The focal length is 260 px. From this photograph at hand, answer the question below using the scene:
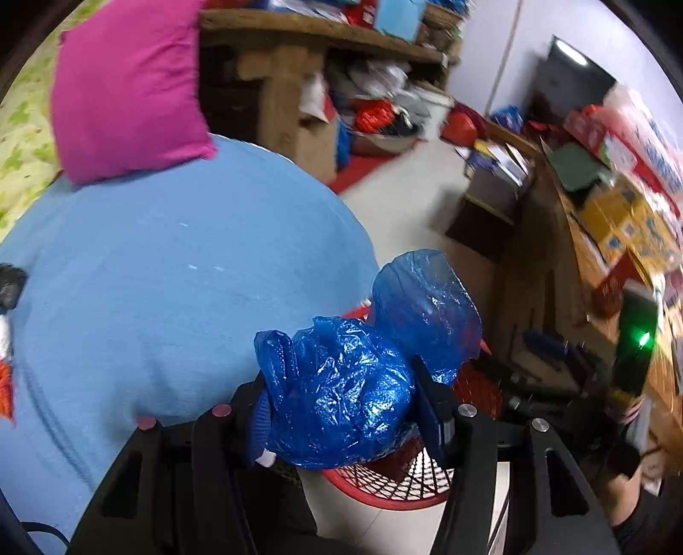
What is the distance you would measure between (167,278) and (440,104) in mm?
1752

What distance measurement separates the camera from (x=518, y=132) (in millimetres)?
1354

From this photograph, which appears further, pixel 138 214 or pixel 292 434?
pixel 138 214

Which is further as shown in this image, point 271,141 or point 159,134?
point 271,141

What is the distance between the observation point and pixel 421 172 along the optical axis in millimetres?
1200

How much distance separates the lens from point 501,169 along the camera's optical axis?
121.8 cm

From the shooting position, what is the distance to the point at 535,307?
0.376 m

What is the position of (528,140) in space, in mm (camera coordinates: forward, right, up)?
(1326, 1398, 1144)

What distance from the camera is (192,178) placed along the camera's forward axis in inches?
11.49

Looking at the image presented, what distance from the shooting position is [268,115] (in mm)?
457

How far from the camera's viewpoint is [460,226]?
0.860 meters

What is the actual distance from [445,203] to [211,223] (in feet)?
3.491

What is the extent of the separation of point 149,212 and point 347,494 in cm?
37.7

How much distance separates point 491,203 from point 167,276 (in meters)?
0.910

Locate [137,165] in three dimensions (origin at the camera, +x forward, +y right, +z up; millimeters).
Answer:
(266, -303, 192)

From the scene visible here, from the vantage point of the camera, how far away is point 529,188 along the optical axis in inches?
27.63

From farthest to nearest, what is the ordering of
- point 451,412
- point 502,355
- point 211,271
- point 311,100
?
point 311,100, point 502,355, point 211,271, point 451,412
